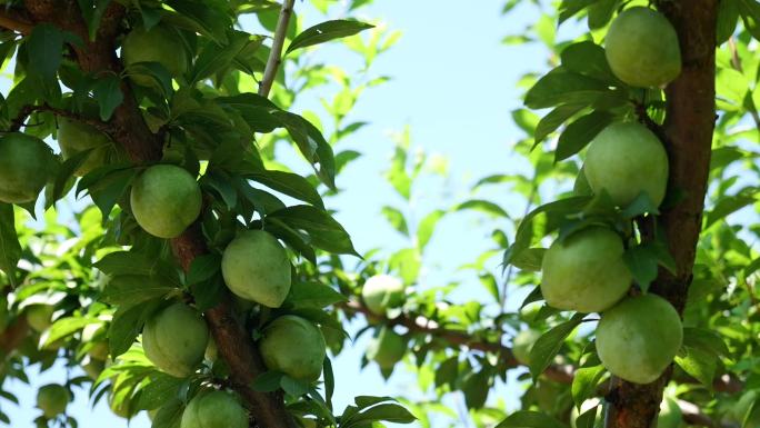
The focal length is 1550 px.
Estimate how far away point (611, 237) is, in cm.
78.5
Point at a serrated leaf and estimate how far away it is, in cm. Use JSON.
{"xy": [327, 32], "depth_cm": 100.7}
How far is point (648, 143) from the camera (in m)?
0.79
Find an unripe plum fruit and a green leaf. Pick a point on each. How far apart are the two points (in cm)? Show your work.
Unripe plum fruit: at (586, 271), depth ≈ 77.1 cm
Green leaf: at (317, 228), depth ≈ 93.4 cm
Gap across the image ≈ 14.2 cm
Depth gap = 93.4 - 77.1 = 16.3 cm
Total distance = sqrt(gap across the image^2 + depth gap^2) = sqrt(14.2^2 + 16.3^2) = 21.6 cm
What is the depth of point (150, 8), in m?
0.90
